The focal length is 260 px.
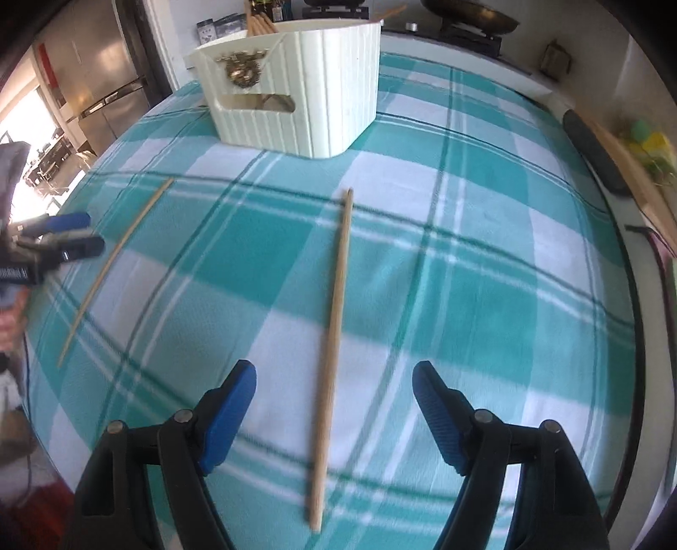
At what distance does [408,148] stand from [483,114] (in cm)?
20.0

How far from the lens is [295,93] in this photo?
0.517 feet

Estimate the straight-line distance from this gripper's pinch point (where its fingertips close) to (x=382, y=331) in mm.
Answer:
37

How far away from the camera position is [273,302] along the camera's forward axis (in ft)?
0.526

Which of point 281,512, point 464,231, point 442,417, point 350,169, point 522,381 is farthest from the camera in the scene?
point 350,169

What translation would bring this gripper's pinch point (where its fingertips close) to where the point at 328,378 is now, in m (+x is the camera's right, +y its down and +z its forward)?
(-0.004, 0.011, 0.010)

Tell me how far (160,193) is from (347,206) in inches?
7.88

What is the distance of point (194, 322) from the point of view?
155 millimetres

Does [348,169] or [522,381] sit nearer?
[522,381]

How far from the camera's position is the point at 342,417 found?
0.428ft

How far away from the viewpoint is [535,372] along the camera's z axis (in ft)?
0.428

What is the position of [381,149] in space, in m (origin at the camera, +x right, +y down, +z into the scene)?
(0.046, -0.139, 0.224)

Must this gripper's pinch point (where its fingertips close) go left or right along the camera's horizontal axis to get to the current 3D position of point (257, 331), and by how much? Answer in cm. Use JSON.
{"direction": "left", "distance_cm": 4.7}

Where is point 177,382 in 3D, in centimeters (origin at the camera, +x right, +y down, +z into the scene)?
(-10.0, 5.8, 13.8)

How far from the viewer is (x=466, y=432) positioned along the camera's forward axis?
6.4 centimetres

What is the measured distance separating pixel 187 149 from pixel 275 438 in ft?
1.064

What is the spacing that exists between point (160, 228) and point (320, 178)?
0.499 feet

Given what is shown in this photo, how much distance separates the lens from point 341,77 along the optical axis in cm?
15.1

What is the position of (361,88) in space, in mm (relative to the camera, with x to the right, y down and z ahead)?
(26, -189, 186)

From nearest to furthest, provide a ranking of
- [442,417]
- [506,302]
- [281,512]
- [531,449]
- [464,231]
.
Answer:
[531,449] < [442,417] < [281,512] < [506,302] < [464,231]

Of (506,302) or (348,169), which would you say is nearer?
(506,302)

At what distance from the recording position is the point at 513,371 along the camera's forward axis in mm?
133

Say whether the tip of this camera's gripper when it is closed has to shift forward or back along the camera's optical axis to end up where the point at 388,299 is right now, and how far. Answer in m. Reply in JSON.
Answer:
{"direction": "forward", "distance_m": 0.029}

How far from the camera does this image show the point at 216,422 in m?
0.069

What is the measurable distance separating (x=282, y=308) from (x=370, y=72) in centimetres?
23.1

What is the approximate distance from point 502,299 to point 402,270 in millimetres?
76

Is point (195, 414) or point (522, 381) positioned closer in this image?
point (195, 414)
